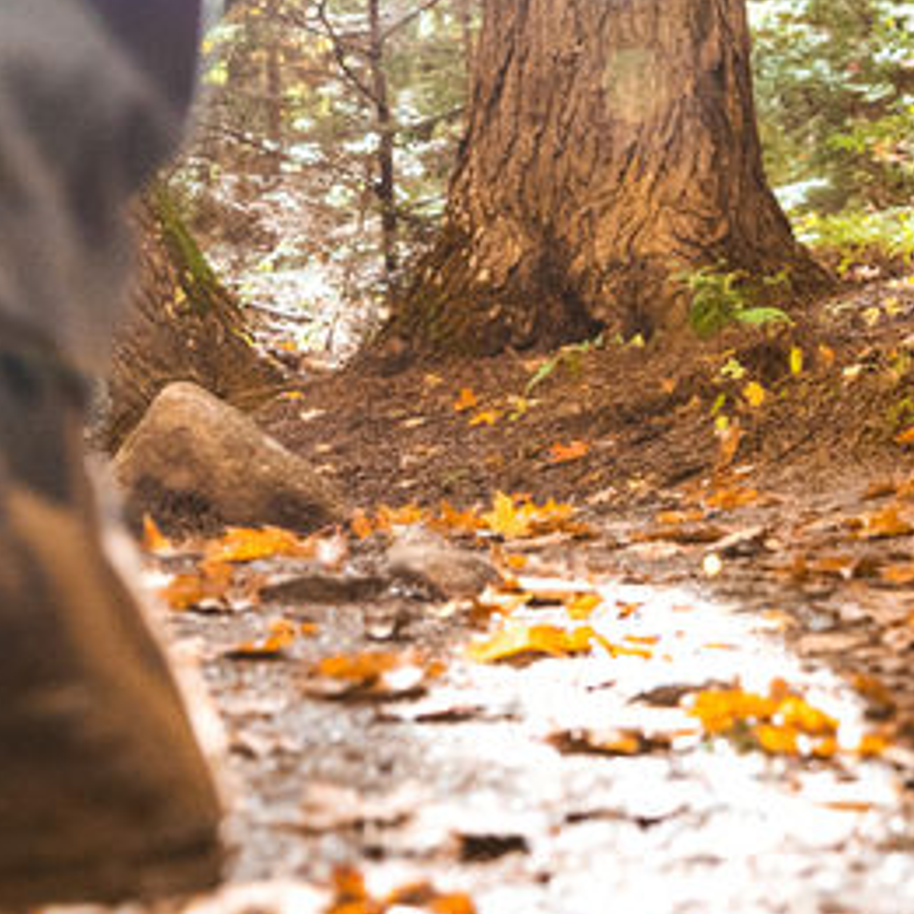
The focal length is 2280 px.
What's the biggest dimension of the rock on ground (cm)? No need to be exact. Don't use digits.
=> Thirty-five centimetres.
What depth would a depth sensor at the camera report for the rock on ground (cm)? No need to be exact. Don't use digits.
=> Three hundred fifty-two centimetres.
